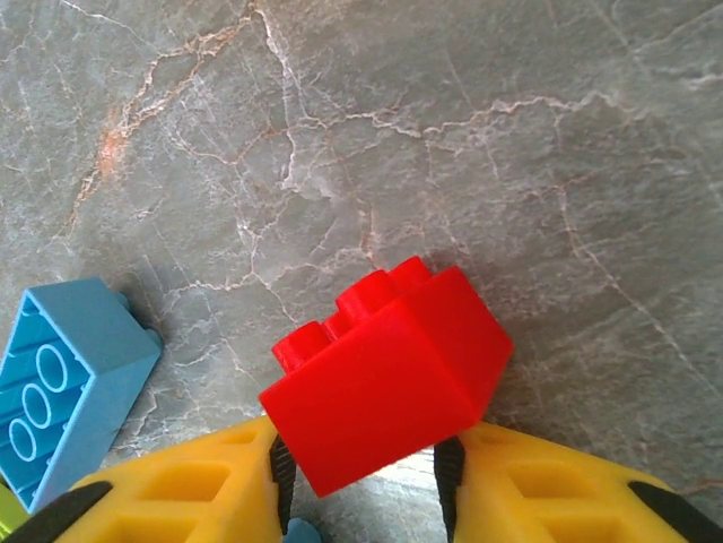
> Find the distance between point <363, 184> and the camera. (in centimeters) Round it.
9cm
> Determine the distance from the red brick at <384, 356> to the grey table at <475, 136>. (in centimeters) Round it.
4cm
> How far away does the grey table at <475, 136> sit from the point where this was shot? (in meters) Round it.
0.08m
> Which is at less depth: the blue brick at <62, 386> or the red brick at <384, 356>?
the red brick
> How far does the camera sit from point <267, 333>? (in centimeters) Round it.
11cm
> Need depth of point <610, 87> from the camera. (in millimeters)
71mm
